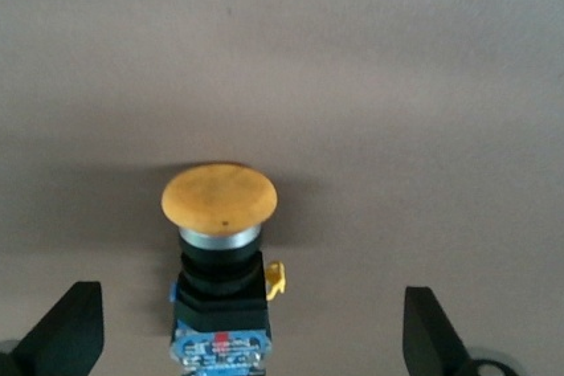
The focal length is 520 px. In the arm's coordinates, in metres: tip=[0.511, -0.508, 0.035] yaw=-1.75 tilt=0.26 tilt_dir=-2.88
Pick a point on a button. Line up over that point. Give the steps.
Button: pixel (219, 285)
Going straight down, the gripper lands at: (251, 281)
Gap right in the picture ≈ -0.011 m
Gap up in the picture ≈ 0.002 m
Picture right, in the arm's axes = (cos(yaw), sin(yaw)) = (cos(-1.75), sin(-1.75)) = (-0.178, -0.984)
Picture up, in the arm's axes = (-sin(yaw), cos(yaw)) = (0.984, -0.178)
Move = gap right * picture right + gap up * picture up = -0.011 * (-0.178, -0.984) + 0.002 * (0.984, -0.178) = (0.004, 0.010) m
New position = tip + move = (0.511, -0.508) + (0.004, 0.010) = (0.515, -0.498) m
Distance to move = sqrt(0.004^2 + 0.010^2) = 0.011 m
Lined up before the move (within 0.02 m)? 0.011 < 0.02, so yes
